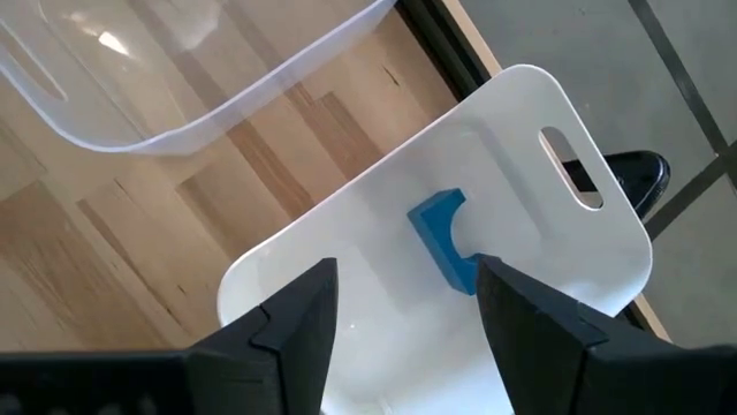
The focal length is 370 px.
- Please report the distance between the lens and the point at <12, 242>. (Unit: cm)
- 20.2 cm, roughly.
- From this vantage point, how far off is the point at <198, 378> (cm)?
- Around 3.7 cm.
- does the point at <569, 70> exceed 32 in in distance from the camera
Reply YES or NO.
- YES
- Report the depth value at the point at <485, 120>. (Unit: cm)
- 25.0 cm or so.
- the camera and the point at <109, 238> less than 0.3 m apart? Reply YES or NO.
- YES
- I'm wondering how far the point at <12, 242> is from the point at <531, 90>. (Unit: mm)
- Close to 294 mm.
